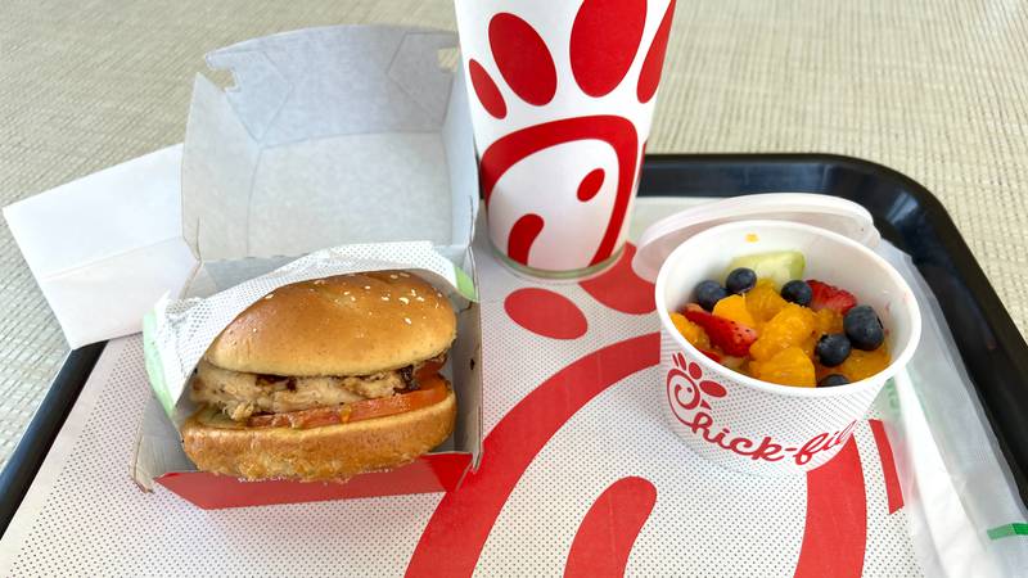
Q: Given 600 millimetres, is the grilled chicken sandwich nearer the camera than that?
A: Yes
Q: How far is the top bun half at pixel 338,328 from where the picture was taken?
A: 346 millimetres
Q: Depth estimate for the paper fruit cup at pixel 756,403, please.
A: 336 millimetres
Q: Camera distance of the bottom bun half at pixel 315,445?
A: 336 millimetres
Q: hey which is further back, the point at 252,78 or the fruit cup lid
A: The point at 252,78
